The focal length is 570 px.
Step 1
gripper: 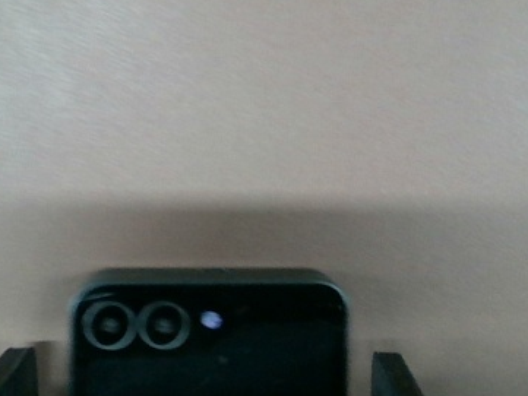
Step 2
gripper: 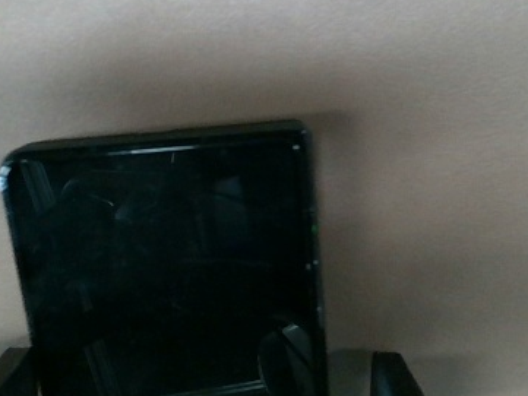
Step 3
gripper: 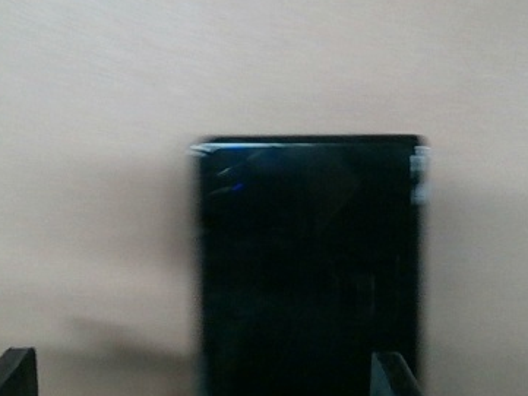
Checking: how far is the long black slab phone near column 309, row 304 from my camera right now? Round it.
6 in
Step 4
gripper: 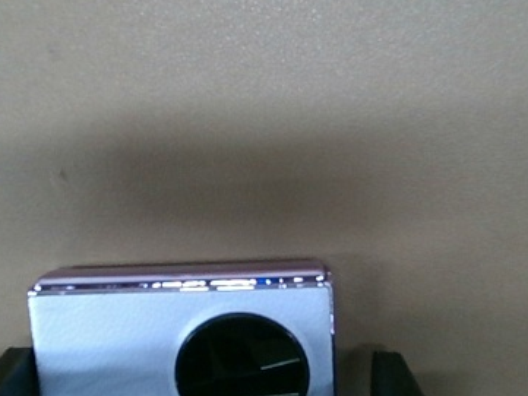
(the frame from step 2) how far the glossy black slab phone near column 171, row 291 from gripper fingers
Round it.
2 in
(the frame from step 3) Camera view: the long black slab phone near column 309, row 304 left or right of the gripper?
right
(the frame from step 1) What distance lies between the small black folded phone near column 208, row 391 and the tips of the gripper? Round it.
1 in
